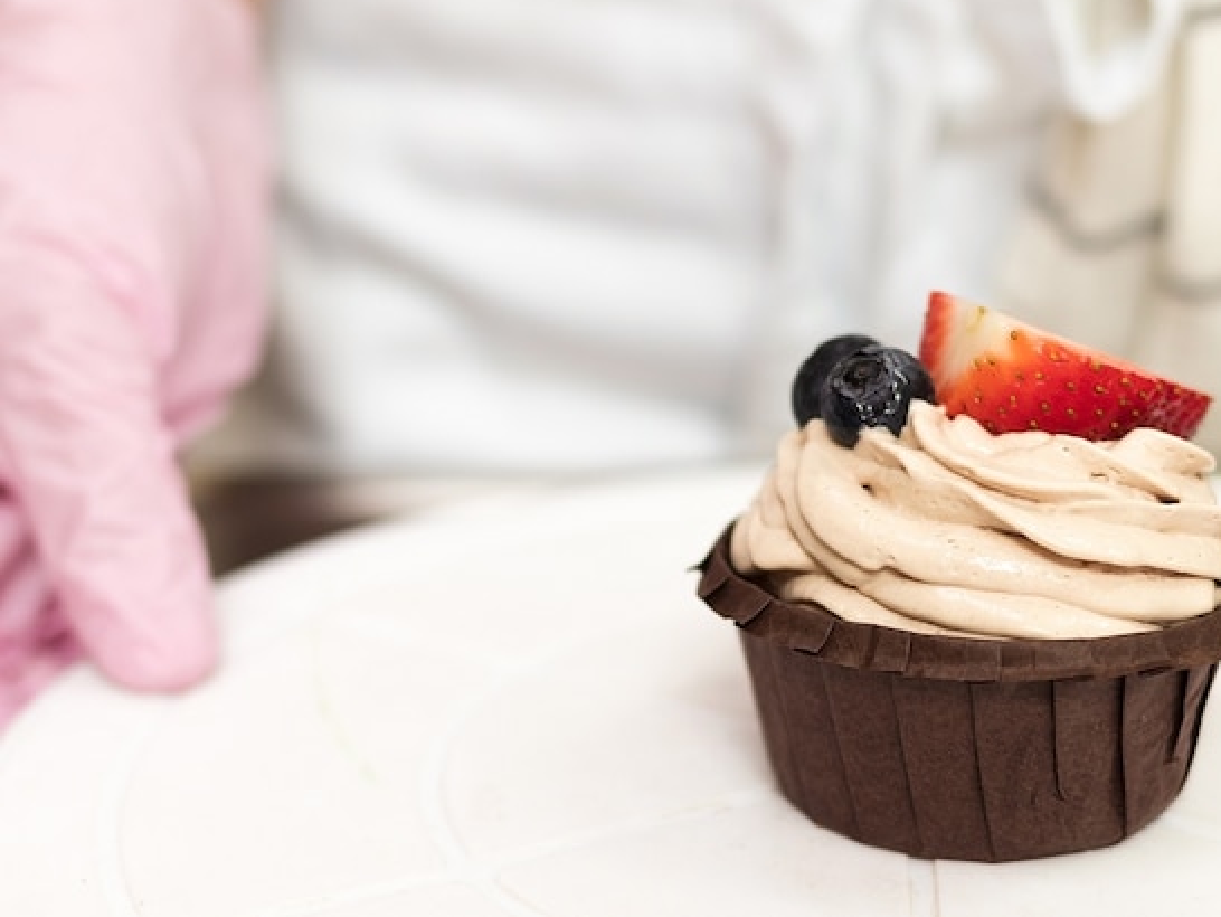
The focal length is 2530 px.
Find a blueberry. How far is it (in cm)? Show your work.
Pixel: (873, 392)
Opposite edges: (824, 419), (922, 365)
Apparent span = sqrt((922 - 824)**2 + (419 - 365)**2) = 112 px
True span ~ 1.4 cm
Depth = focal length * true span / apparent span = 2530 * 1.4 / 112 = 31.6 cm
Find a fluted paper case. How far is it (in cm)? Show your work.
Pixel: (976, 723)
Opposite edges: (761, 714), (1199, 732)
Apparent span = sqrt((1199 - 761)**2 + (732 - 714)**2) = 438 px
True span ~ 5.4 cm
Depth = focal length * true span / apparent span = 2530 * 5.4 / 438 = 31.2 cm
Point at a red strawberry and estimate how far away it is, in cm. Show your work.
Pixel: (1043, 379)
Opposite edges: (920, 343), (1199, 423)
Apparent span = sqrt((1199 - 920)**2 + (423 - 343)**2) = 290 px
True span ~ 3.6 cm
Depth = focal length * true span / apparent span = 2530 * 3.6 / 290 = 31.4 cm
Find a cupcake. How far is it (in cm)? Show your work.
Pixel: (985, 593)
Opposite edges: (971, 857), (998, 316)
Apparent span = sqrt((998 - 971)**2 + (857 - 316)**2) = 542 px
True span ~ 6.7 cm
Depth = focal length * true span / apparent span = 2530 * 6.7 / 542 = 31.3 cm
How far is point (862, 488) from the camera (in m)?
0.316
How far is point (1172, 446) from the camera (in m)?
0.316
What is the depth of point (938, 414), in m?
0.320
